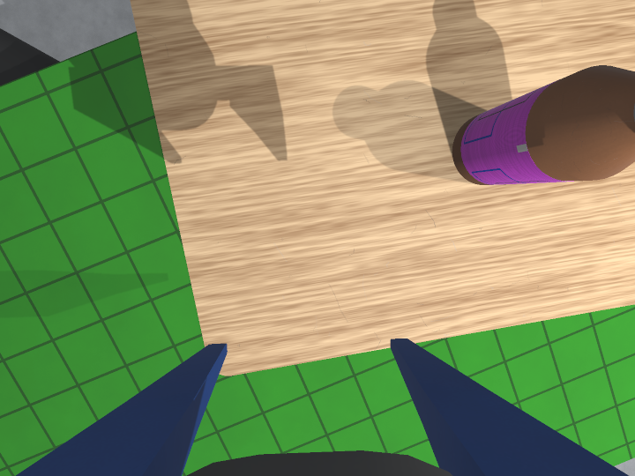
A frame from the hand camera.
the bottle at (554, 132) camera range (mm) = 171
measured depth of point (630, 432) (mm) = 326
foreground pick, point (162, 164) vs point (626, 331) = point (162, 164)
